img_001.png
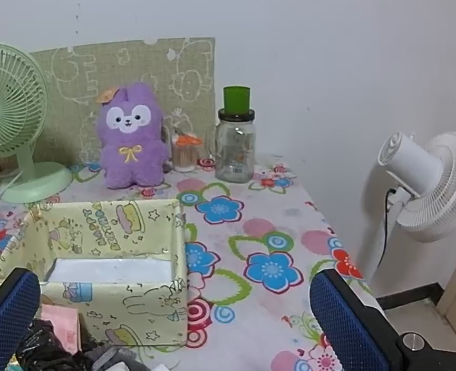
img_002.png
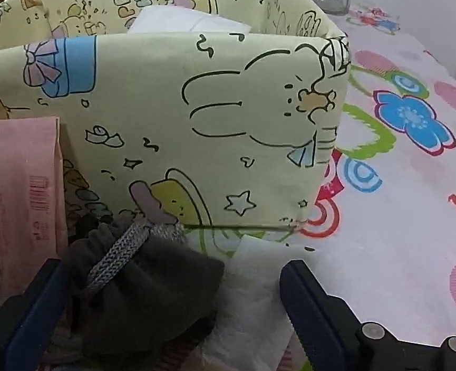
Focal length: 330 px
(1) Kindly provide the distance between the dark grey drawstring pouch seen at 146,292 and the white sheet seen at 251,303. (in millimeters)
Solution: 40 mm.
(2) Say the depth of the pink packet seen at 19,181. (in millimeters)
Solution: 100 mm.
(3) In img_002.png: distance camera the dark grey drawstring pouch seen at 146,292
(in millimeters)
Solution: 102 mm.
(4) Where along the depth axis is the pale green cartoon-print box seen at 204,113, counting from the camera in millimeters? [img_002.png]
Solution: 105 mm.
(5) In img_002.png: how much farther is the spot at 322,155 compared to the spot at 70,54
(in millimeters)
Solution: 35 mm.
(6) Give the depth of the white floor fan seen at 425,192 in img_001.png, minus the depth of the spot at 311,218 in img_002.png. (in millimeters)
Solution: 515 mm.
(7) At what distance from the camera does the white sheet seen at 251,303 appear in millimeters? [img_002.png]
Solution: 117 mm.
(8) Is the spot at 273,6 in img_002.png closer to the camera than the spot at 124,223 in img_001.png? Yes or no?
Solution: Yes.
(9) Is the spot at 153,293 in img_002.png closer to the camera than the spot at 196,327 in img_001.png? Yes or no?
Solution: Yes.
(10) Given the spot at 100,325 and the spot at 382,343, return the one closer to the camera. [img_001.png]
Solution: The spot at 382,343.
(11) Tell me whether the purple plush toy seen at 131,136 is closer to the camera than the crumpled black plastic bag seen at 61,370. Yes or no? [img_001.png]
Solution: No.
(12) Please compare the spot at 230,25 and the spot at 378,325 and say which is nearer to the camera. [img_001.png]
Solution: The spot at 378,325.
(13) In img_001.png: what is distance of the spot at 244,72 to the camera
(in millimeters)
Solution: 696 mm.
